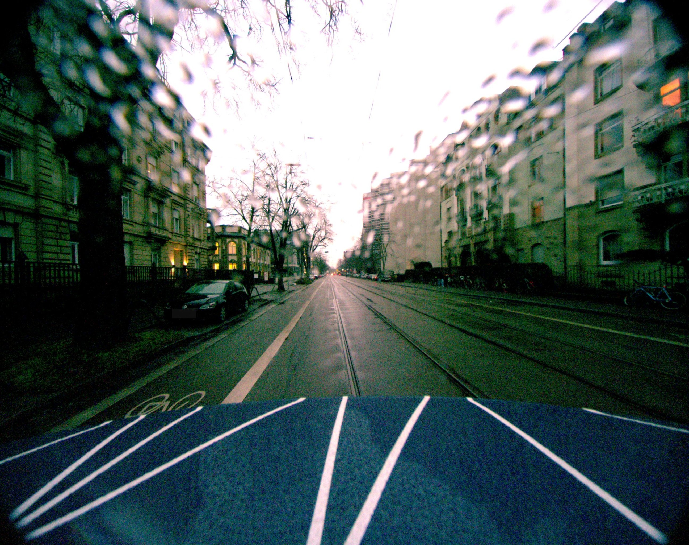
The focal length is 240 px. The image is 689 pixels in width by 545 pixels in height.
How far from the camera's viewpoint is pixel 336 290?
2246cm

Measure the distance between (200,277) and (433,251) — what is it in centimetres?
3766

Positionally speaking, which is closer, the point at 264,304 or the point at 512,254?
the point at 264,304

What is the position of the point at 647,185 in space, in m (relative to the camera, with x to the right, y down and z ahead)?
(16.14, -4.78, 12.95)

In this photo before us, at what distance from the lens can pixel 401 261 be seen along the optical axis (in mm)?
65661

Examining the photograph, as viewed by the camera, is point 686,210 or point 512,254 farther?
point 512,254

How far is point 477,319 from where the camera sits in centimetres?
830

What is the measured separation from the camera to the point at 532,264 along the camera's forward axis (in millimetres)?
17374

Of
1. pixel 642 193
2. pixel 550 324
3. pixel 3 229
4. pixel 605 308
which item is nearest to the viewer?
pixel 550 324

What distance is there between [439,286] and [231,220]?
18.1 meters

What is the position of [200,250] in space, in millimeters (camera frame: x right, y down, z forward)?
(-16156, -2694, 26809)

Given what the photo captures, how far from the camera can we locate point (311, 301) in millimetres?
14350

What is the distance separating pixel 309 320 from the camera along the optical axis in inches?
343

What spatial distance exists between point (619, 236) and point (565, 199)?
412 cm

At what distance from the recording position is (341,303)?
1302 centimetres

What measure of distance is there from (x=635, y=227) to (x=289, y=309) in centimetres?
1977

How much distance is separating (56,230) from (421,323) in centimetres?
1892

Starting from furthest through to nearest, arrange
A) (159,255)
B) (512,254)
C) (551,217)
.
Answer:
(512,254)
(159,255)
(551,217)

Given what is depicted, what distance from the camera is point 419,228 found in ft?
169

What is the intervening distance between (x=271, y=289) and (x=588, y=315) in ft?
77.1

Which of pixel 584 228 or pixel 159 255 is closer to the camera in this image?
pixel 584 228

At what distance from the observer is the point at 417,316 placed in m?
8.96

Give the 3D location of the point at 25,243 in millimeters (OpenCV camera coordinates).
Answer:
(-15421, -1524, 11637)
